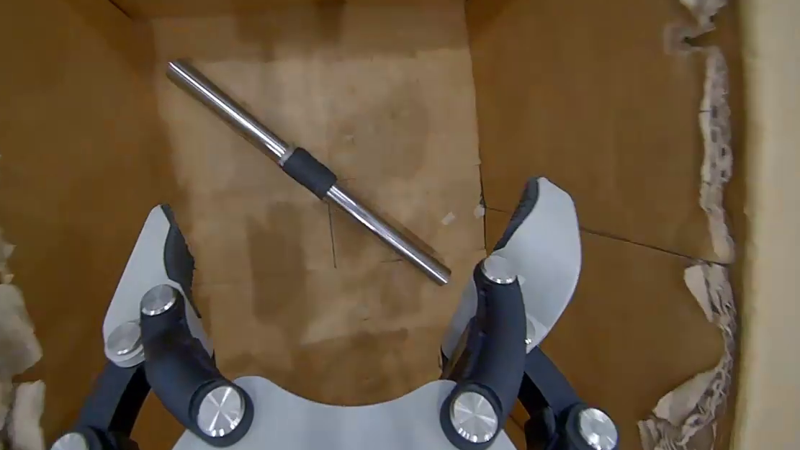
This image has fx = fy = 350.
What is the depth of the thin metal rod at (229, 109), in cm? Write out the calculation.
Actual span ≈ 8.7 cm
Edges: (169, 63), (287, 154)
Span in pixels = sqrt((287 - 169)^2 + (154 - 63)^2) = 149 px
Depth = focal length * actual span / span in pixels = 350 * 8.7 / 149 = 20.4 cm
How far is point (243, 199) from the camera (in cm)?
23.1
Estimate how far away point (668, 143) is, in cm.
12.1
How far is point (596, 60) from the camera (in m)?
0.144
